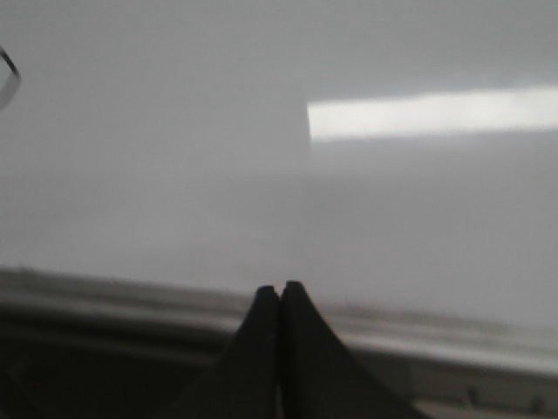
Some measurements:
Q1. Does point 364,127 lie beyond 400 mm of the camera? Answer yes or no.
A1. no

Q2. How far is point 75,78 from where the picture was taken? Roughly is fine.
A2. 271 mm

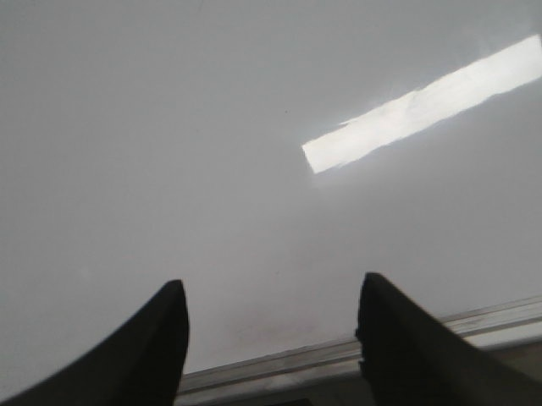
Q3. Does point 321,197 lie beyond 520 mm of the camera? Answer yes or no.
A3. no

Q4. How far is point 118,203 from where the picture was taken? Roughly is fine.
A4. 327 mm

